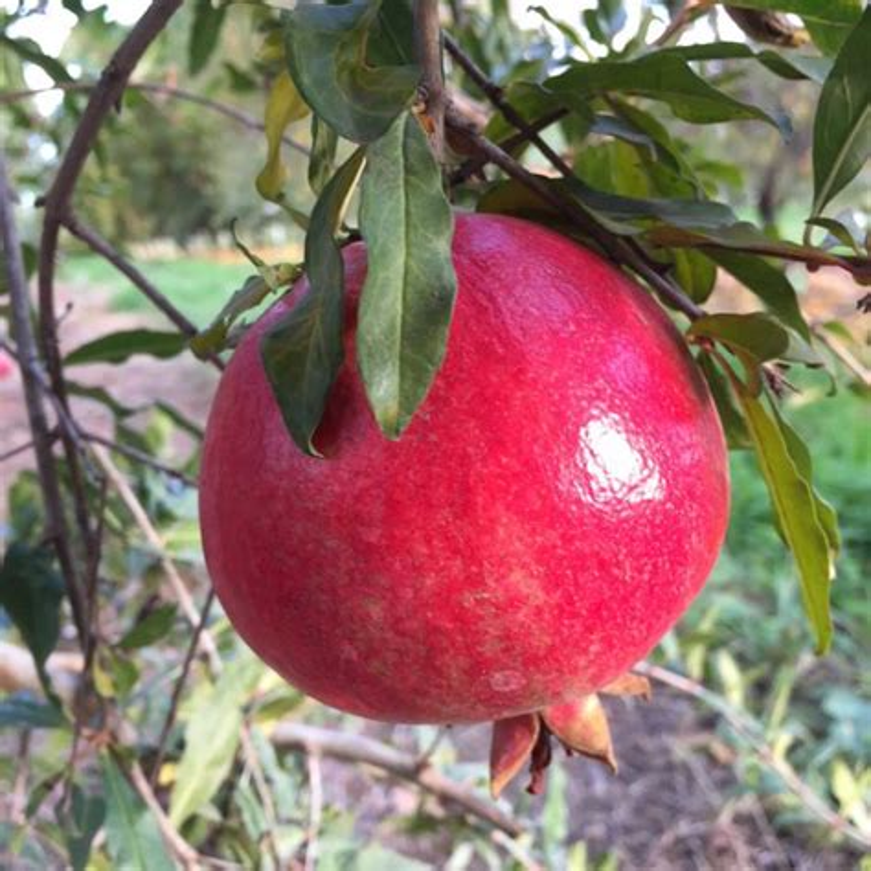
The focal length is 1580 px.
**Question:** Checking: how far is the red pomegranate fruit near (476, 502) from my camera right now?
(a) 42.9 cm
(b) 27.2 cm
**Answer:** (b) 27.2 cm

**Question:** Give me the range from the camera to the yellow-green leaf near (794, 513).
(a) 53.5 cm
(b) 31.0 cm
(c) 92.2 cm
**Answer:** (b) 31.0 cm

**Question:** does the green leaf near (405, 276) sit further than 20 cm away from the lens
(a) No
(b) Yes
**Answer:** (b) Yes

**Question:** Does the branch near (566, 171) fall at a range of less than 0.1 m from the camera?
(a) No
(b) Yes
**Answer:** (a) No

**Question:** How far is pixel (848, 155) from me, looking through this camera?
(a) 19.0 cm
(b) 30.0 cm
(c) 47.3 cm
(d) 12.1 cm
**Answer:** (b) 30.0 cm

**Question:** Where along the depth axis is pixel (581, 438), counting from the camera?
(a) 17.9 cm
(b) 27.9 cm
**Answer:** (b) 27.9 cm

